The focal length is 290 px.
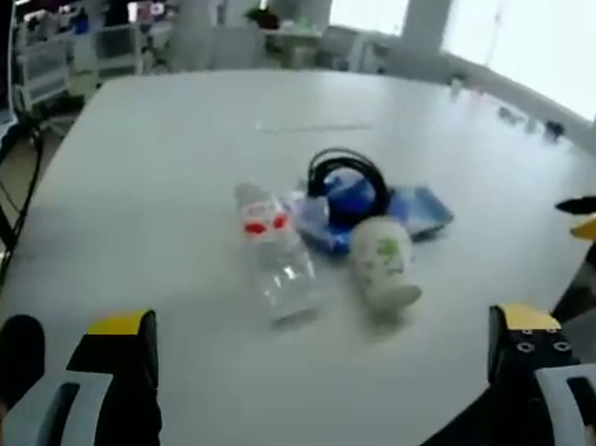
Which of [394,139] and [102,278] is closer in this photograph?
[102,278]

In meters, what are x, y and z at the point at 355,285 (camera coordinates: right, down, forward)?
(0.062, 0.069, 0.311)

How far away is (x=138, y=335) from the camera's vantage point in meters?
0.089

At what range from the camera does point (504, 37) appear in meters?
1.705

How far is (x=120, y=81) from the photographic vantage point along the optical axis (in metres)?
0.827

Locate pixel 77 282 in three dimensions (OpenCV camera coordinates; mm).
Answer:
(-244, 74, 252)

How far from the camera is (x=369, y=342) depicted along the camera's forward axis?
25.8 cm

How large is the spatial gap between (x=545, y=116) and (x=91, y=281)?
2794 mm

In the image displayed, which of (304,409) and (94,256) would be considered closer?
(304,409)

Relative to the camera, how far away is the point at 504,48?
5.754 feet

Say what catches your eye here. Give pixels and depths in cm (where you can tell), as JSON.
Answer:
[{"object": "blue pouch", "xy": [417, 212], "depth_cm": 41.2}, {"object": "plastic bottle", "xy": [275, 255], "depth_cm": 27.6}, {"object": "paper cup", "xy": [383, 263], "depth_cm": 26.7}, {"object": "table", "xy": [176, 141], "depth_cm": 51.5}, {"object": "black coiled cable", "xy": [342, 176]}]

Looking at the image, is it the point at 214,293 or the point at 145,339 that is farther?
the point at 214,293

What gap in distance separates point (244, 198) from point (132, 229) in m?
0.152

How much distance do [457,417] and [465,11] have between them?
3.143 meters

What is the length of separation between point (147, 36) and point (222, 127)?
294.8cm

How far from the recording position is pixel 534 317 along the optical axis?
0.081 metres

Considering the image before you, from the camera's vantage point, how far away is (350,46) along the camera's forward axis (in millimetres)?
2788

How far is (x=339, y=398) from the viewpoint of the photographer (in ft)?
0.699
